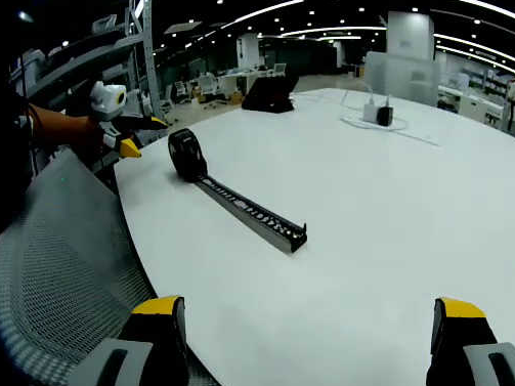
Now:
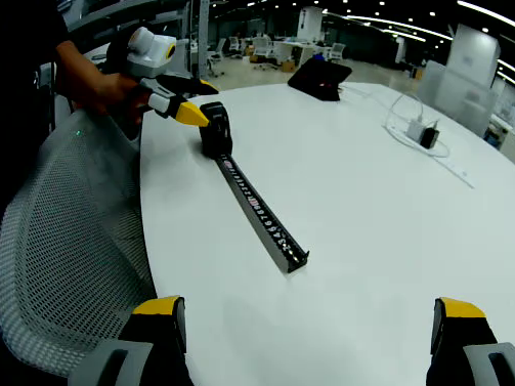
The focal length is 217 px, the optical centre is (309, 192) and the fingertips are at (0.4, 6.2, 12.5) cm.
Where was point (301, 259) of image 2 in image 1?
[300, 235]
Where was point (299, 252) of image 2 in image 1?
[296, 229]
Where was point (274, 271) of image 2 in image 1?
[276, 254]
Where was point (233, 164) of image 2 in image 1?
[212, 180]
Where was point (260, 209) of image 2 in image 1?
[248, 207]
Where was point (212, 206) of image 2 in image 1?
[200, 218]
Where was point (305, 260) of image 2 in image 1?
[305, 235]
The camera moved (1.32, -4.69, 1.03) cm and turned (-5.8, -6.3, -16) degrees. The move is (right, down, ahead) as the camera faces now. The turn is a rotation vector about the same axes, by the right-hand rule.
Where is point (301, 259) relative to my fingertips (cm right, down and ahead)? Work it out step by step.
Same point in image 1: (300, 235)
Lens distortion: small
Corrected for the turn = (300, 235) rotated by (5.8, 6.3, 16) degrees = (315, 212)
Disparity in y = 212 - 259 = -47 px
Pixels from centre = 212 - 192 = 20 px
Depth = (focal length × move down - pixels from centre × move ahead) / disparity = (217 × (-4.69) - 20 × 1.03) / (-47) = (-1017.73 - 20.6) / (-47) = -1038.33 / (-47) = 22.1 cm
Right of the camera ≈ -0.8 cm
Down from the camera ≈ 7.0 cm
From the fingertips = (right, down, depth) - fingertips = (-0.8, 7.0, 22.1) - (0.4, 6.2, 12.5) = (-1.2, 0.8, 9.6) cm
Would the fingertips close on that exact spot? no
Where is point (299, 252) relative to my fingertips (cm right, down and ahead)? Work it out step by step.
Same point in image 1: (296, 229)
Lens distortion: small
Corrected for the turn = (296, 229) rotated by (5.8, 6.3, 16) degrees = (313, 205)
Disparity in y = 205 - 252 = -47 px
Pixels from centre = 205 - 192 = 13 px
Depth = (focal length × move down - pixels from centre × move ahead) / disparity = (217 × (-4.69) - 13 × 1.03) / (-47) = (-1017.73 - 13.39) / (-47) = -1031.12 / (-47) = 21.9 cm
Right of the camera = (x - centre x) × depth / focal length = (299 - 309) × 21.9 / 217 = -1.0 cm
Down from the camera = (y - centre y) × depth / focal length = (252 - 192) × 21.9 / 217 = 6.1 cm
From the fingertips = (right, down, depth) - fingertips = (-1.0, 6.1, 21.9) - (0.4, 6.2, 12.5) = (-1.4, -0.1, 9.4) cm
Would the fingertips close on that exact spot? no
